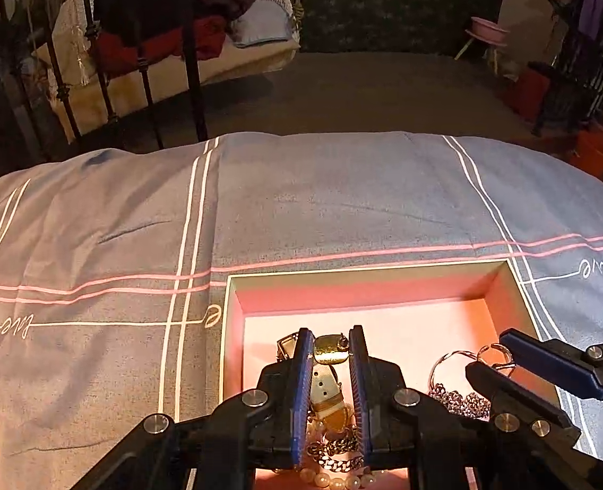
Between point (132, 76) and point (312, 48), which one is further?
point (312, 48)

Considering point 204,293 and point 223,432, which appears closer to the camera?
point 223,432

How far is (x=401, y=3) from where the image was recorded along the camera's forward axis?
186.9 cm

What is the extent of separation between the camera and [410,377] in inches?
8.01

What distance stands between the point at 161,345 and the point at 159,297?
0.148ft

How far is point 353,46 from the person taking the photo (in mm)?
2068

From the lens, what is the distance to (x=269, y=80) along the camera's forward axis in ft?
5.651

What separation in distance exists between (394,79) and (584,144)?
4.173 ft

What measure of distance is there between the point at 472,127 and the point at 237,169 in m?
1.562

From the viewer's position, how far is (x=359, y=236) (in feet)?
0.940

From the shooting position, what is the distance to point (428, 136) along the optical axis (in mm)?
397

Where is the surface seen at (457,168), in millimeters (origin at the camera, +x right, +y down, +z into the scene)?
(186, -93, 352)

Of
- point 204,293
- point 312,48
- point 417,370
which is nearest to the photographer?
point 417,370

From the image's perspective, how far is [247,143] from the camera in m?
0.378

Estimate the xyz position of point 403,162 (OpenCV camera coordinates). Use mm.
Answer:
(117, -97, 359)

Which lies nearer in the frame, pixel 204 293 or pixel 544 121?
pixel 204 293

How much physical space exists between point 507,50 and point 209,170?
3.129m

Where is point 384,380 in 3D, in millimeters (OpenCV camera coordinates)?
(24, 40, 87)

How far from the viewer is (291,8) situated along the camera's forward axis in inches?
47.66

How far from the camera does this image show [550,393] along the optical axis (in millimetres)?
143

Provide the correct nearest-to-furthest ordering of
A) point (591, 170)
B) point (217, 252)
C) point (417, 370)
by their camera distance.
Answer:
point (417, 370) < point (217, 252) < point (591, 170)

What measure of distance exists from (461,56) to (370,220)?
2.841 metres

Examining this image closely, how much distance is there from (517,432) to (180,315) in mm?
243
